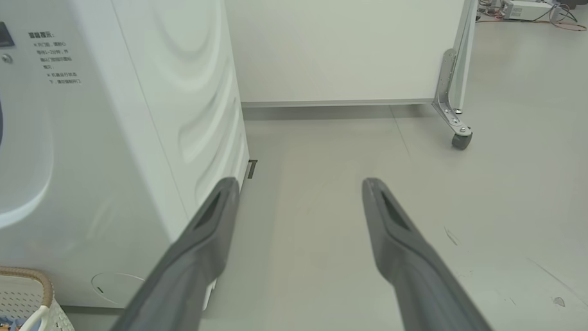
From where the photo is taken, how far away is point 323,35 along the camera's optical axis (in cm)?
86.2

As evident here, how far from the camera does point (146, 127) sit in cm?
33.6

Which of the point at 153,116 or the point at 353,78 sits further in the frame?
the point at 353,78

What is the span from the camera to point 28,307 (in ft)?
1.495

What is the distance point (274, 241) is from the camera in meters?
0.640

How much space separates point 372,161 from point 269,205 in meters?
0.311

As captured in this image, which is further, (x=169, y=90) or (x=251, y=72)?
(x=251, y=72)

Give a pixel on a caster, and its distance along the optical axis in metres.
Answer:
(460, 140), 0.851 metres

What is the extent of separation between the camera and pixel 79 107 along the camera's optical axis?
0.284 metres

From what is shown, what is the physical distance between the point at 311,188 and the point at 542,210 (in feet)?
1.656

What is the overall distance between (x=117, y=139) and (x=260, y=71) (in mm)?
662

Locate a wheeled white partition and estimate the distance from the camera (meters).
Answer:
(353, 18), 0.840 meters

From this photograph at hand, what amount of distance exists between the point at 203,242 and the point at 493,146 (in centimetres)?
98.4

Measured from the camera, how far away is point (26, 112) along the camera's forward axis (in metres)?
0.309

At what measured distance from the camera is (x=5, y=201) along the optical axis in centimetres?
37.8

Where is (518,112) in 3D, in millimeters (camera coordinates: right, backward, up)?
(722, -1026, 173)

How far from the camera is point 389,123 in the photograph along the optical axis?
3.317 ft

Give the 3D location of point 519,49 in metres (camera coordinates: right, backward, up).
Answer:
(1.080, -1.532, 0.559)
